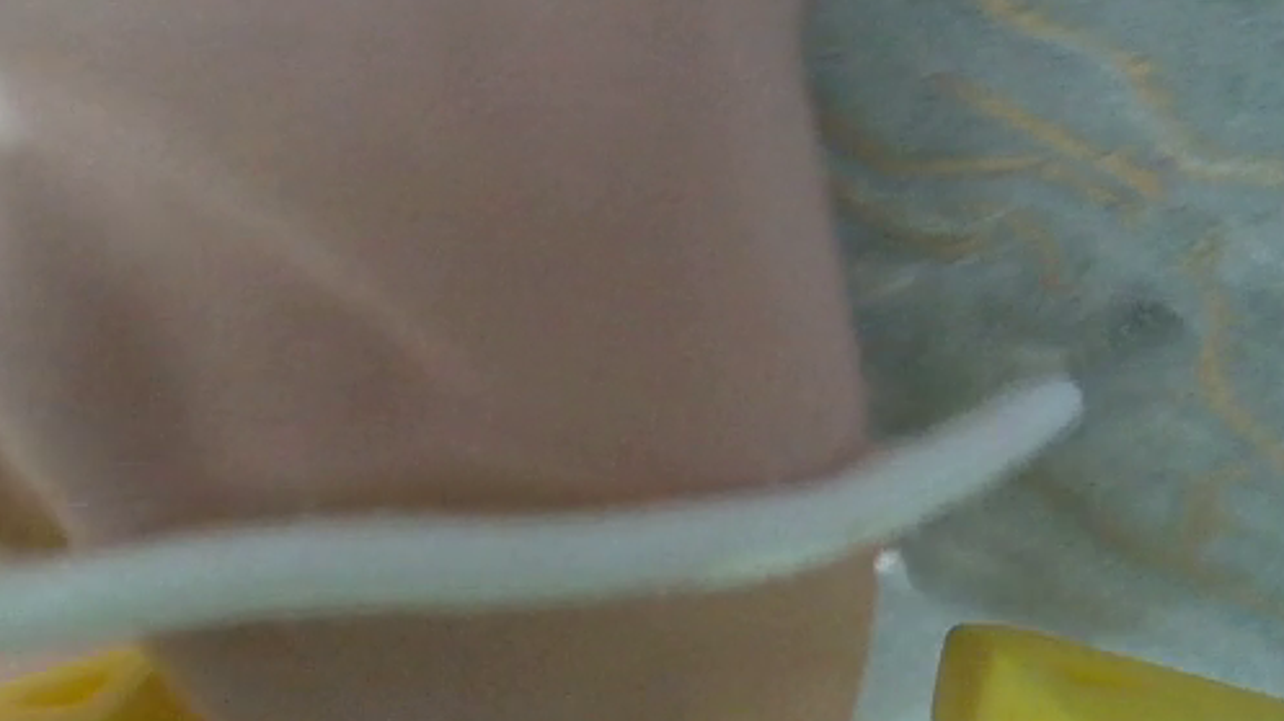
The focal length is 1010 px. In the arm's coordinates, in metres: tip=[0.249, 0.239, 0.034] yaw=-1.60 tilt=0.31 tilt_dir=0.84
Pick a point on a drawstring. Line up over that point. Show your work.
Drawstring: at (512, 556)
Spot straight below the gripper: (578, 682)
Error right in the image: about -0.005 m
Error up in the image: about 0.015 m
Image right, in the arm's axes = (cos(yaw), sin(yaw)) = (cos(-1.60), sin(-1.60)) = (-0.029, -1.000)
Image up, in the arm's axes = (-sin(yaw), cos(yaw)) = (1.000, -0.029)
Move = error right * image right + error up * image up = -0.005 * (-0.029, -1.000) + 0.015 * (1.000, -0.029) = (0.015, 0.005) m
Target = tip + move = (0.249, 0.239) + (0.015, 0.005) = (0.264, 0.244) m
Distance to move = sqrt(0.015^2 + 0.005^2) = 0.016 m
Lined up before moving (within 0.02 m)? 0.016 < 0.02, so yes
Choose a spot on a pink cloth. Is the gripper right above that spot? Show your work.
Pink cloth: at (386, 148)
Spot straight below the gripper: (578, 682)
Error right in the image: about -0.019 m
Error up in the image: about 0.048 m
Image right, in the arm's axes = (cos(yaw), sin(yaw)) = (cos(-1.60), sin(-1.60)) = (-0.029, -1.000)
Image up, in the arm's axes = (-sin(yaw), cos(yaw)) = (1.000, -0.029)
Move = error right * image right + error up * image up = -0.019 * (-0.029, -1.000) + 0.048 * (1.000, -0.029) = (0.049, 0.018) m
Target = tip + move = (0.249, 0.239) + (0.049, 0.018) = (0.298, 0.257) m
Distance to move = sqrt(0.049^2 + 0.018^2) = 0.052 m
Lined up (within 0.02 m)? 0.052 >= 0.02, so no
